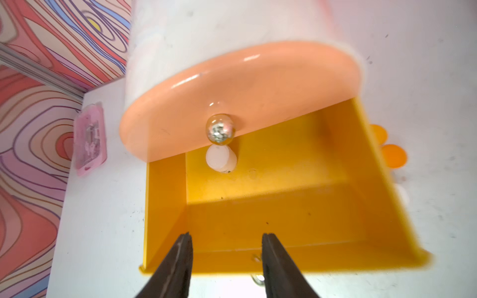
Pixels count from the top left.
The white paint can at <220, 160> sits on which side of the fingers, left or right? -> left
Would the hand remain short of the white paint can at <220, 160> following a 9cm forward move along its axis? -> Yes.
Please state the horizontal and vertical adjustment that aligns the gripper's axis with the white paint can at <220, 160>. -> Left: 1.4cm, down: 2.1cm.
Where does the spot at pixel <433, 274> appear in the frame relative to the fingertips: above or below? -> Below.
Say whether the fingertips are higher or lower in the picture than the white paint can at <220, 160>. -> Lower.
